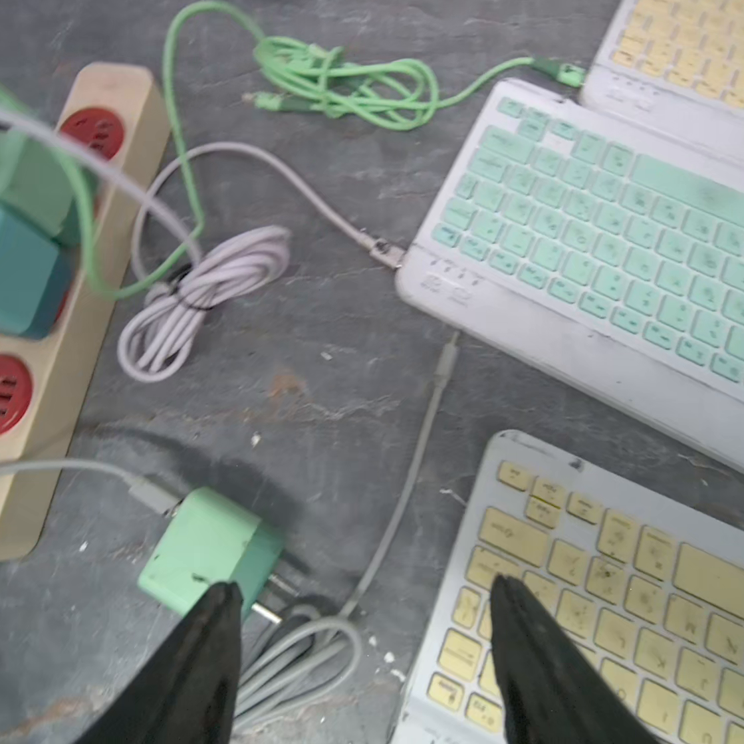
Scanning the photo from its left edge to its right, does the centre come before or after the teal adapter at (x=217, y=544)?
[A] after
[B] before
A
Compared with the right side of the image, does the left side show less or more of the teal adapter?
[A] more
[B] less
A
